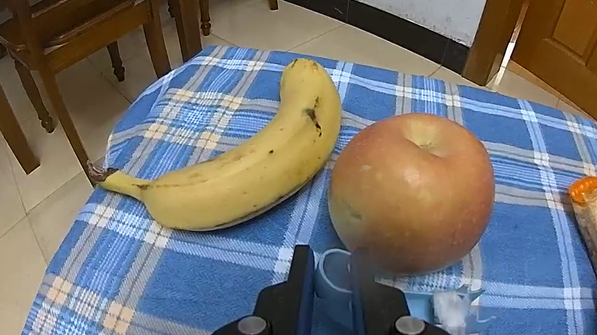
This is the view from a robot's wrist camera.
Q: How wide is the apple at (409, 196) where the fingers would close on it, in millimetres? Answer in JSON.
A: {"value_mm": 66}
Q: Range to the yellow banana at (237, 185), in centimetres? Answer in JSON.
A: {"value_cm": 15.0}
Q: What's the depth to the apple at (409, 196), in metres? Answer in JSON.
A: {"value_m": 0.121}
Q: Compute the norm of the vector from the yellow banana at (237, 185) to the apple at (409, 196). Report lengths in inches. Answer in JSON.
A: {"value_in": 2.9}
